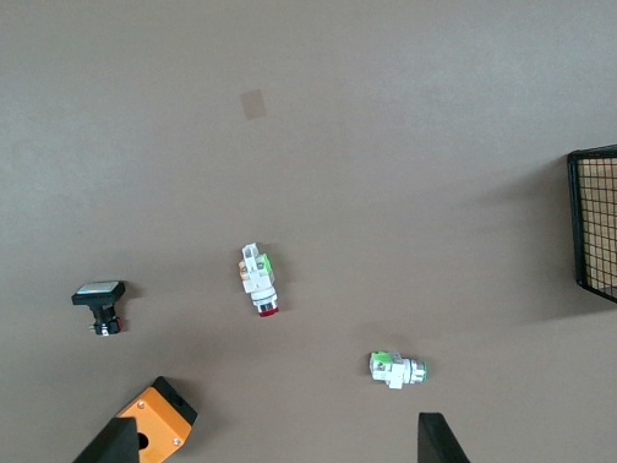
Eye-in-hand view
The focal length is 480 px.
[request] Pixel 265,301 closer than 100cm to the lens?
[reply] yes
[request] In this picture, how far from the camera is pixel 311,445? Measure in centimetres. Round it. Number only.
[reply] 59
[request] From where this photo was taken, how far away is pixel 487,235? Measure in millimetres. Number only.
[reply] 546
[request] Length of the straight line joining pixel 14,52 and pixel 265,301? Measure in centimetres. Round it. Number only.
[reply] 39
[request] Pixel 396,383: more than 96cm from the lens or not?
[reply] no
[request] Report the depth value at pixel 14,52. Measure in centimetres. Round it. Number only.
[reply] 53
